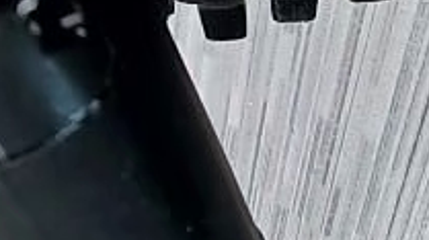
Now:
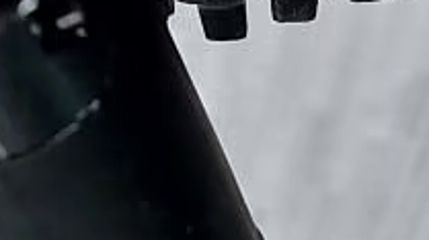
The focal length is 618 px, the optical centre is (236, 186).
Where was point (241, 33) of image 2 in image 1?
on the gripper
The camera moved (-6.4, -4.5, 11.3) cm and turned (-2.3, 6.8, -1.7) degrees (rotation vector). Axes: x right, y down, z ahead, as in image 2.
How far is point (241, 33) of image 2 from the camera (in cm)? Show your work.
In image 1: it moves with the camera, so can't triangulate
Depth ≈ 14.0 cm
